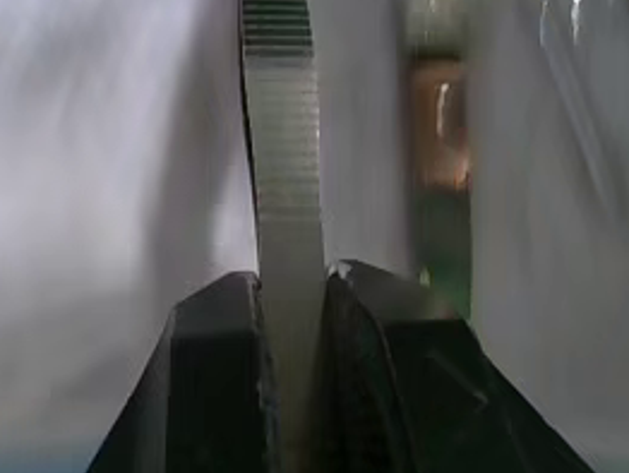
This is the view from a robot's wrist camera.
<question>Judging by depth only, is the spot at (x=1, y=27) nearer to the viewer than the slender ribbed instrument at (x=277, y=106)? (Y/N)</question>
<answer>N</answer>
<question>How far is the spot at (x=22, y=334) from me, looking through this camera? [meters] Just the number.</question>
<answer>0.121</answer>
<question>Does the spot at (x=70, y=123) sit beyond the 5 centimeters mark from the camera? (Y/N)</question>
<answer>Y</answer>
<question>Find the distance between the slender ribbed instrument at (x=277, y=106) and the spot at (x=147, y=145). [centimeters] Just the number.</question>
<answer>2.9</answer>
